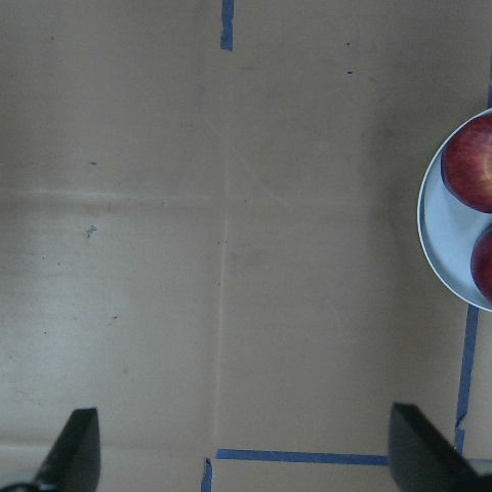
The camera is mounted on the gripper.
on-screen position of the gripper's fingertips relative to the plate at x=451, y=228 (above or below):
below
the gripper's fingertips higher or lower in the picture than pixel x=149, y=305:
lower
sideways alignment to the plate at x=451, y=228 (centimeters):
right by 20.2
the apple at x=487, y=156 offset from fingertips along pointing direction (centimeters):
20.3
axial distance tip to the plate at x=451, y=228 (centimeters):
26.7
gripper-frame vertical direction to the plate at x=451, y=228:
up
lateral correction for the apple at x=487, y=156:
right
